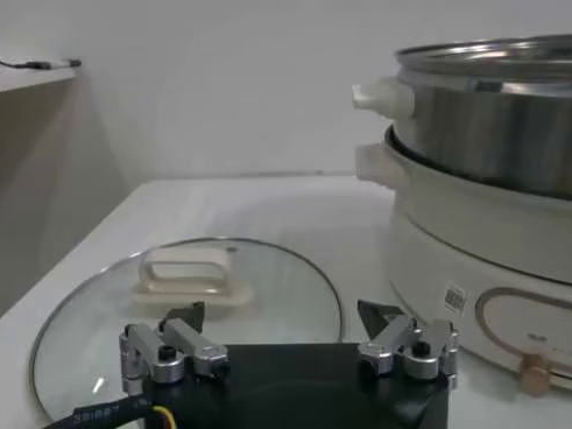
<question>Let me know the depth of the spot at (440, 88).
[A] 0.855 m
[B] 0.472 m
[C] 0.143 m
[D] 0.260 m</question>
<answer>[D]</answer>
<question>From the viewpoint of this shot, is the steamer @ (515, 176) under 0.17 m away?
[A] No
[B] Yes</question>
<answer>[A]</answer>
